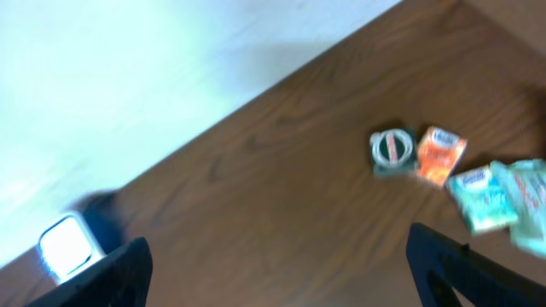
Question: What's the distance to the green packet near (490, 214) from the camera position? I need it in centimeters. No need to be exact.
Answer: 36 centimeters

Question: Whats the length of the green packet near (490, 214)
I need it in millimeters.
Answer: 79 millimeters

